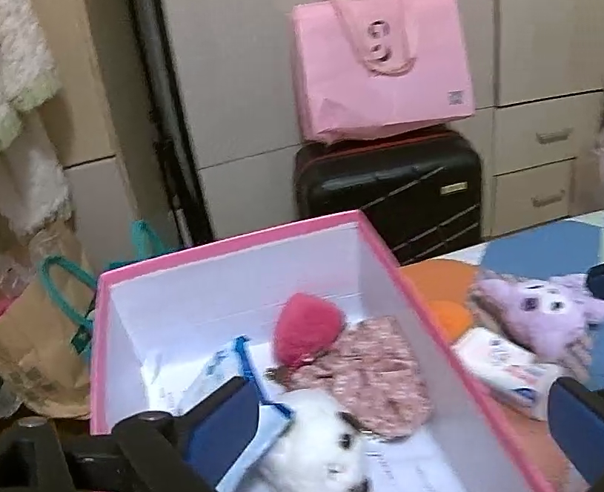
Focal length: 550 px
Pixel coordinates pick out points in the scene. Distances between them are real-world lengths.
Q1. What's the straight distance from the spot at (158, 145) over to the spot at (376, 226)?
A1. 0.629 m

Q2. Find how much deeper the spot at (514, 197) is than the spot at (413, 256) in this image.
A2. 0.298 m

Q3. So how much further back is the spot at (158, 145) than the spot at (376, 226), then?
A3. 0.321 m

